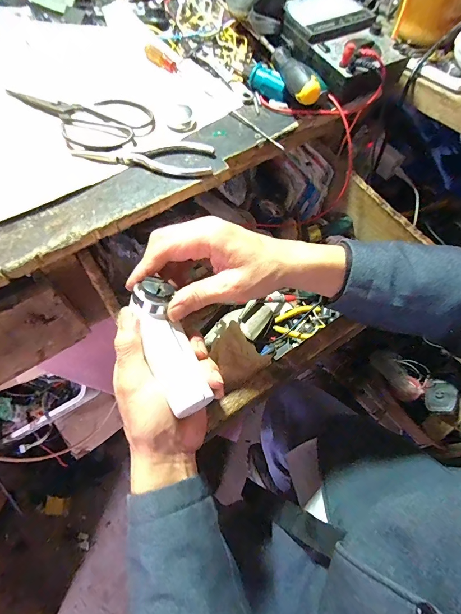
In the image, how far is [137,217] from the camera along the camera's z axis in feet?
1.098

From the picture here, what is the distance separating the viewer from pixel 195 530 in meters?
0.257

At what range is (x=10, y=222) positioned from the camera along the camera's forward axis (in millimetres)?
314

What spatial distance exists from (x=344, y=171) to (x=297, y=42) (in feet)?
0.566

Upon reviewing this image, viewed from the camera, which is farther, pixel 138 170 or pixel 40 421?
pixel 40 421

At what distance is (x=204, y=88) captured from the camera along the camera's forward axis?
40.8cm

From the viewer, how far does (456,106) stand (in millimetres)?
415

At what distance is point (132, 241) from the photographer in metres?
0.421

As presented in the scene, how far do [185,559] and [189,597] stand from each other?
0.023 metres

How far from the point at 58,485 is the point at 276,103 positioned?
1047 millimetres

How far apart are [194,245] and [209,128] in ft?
0.657

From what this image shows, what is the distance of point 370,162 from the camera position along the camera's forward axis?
0.564 meters

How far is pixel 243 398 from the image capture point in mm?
329

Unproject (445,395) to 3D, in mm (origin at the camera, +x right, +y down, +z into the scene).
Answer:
(507, 209, 767)

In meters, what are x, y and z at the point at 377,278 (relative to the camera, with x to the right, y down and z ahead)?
(0.141, -0.027, 0.312)

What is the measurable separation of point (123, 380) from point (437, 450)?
2.581 ft

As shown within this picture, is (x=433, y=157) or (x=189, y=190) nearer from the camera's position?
(x=189, y=190)

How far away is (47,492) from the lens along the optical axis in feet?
2.905

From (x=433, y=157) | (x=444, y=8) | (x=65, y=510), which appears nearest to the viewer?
(x=444, y=8)

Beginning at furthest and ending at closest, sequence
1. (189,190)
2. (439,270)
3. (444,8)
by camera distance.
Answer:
(444,8), (189,190), (439,270)

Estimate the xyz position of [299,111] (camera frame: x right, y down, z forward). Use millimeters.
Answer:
(85, -243, 402)

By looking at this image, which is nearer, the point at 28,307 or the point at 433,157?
the point at 28,307

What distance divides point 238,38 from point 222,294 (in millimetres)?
397
